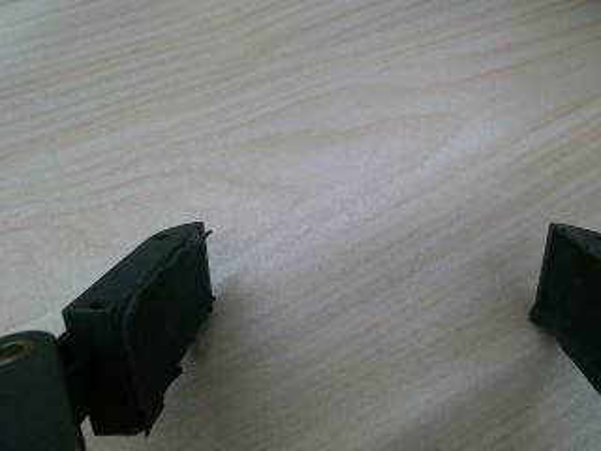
<question>Pixel (x=205, y=102) is it farther from camera than pixel (x=464, y=286)? Reply YES or NO.</question>
<answer>YES</answer>
<question>Work out how far pixel (x=213, y=186) is from the camera's viewpoint.</question>
<answer>The distance between the camera and pixel (x=213, y=186) comes out to 0.122m.</answer>
<question>distance from camera to pixel (x=427, y=149)?</question>
<answer>Pixel (x=427, y=149) is at a depth of 0.122m.</answer>
